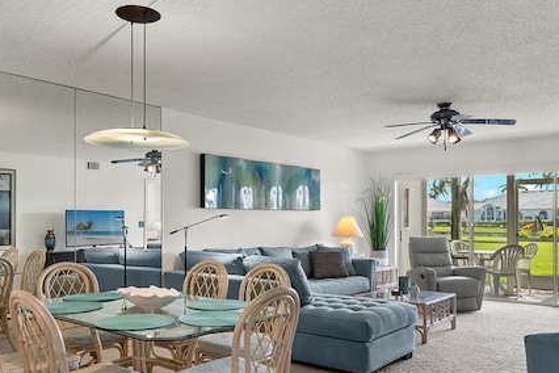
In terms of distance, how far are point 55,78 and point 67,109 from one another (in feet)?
1.21

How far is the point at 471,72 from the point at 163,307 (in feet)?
10.2

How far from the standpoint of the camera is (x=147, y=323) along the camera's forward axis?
244 cm

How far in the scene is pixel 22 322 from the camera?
2.15m

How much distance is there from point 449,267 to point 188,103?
4.20 meters

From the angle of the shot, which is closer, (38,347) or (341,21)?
(38,347)

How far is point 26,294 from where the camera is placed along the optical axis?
2.05 meters

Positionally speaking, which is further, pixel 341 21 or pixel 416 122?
pixel 416 122

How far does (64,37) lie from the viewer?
345 centimetres

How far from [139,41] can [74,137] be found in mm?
1707

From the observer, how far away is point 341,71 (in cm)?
424

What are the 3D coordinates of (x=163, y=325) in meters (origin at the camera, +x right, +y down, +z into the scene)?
(-0.57, 0.68, 2.41)

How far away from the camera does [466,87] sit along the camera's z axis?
4.70 metres

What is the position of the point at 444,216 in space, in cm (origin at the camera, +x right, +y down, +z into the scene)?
(280, 51, 848)

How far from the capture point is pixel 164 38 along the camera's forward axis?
347 cm

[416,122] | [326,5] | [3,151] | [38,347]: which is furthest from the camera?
[416,122]

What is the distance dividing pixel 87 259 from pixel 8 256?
750mm

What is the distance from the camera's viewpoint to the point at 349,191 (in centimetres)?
873

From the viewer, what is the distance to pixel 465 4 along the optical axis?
291 centimetres

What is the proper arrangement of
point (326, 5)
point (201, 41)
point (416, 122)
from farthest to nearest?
point (416, 122), point (201, 41), point (326, 5)

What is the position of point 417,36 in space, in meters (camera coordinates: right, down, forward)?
(0.93, -1.00, 3.41)

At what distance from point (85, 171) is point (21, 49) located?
4.64ft

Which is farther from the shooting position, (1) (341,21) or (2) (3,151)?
(2) (3,151)
